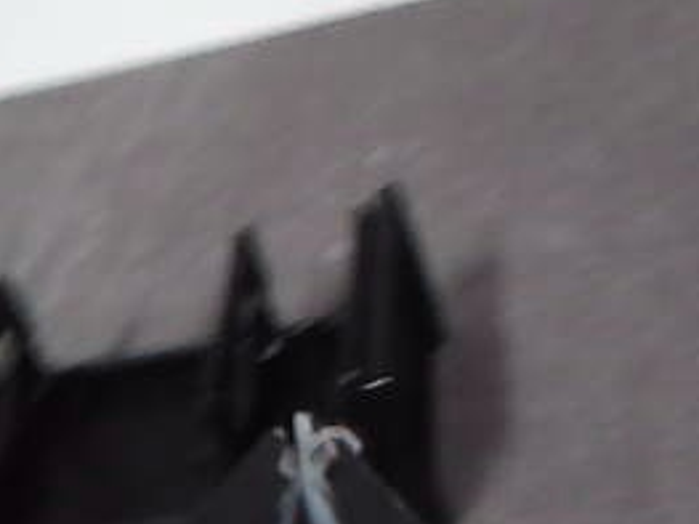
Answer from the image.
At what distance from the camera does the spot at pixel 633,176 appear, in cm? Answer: 55.8 centimeters.
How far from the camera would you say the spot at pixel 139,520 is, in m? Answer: 0.463 meters.
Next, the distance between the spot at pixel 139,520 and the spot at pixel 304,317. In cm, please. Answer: 12.7 centimeters.
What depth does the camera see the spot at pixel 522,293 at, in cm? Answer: 51.5 centimeters.
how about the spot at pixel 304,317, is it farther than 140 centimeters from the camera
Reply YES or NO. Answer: NO.
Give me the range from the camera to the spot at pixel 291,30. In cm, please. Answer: 79.9 centimeters.
